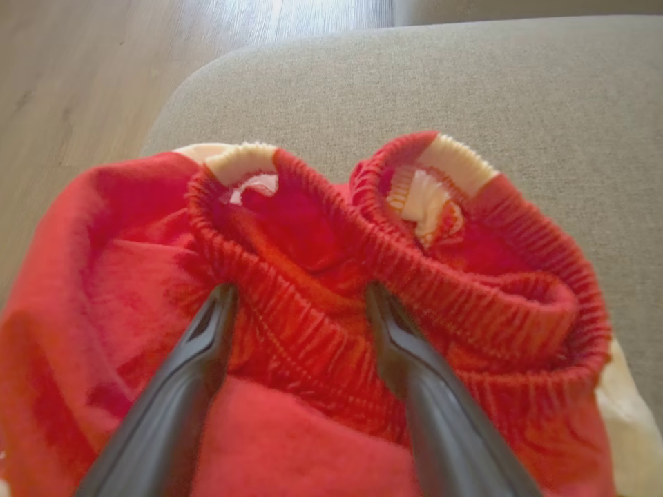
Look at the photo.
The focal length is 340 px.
Along the camera's viewing axis, the spot at <394, 303> is 97 mm out.
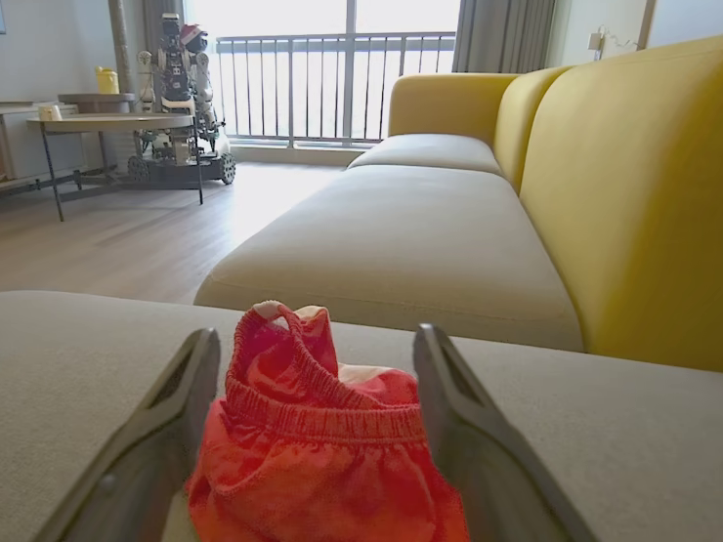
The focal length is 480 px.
Along the camera's viewing axis, the sunlit balcony railing at pixel <347, 85> is 4050 mm out.
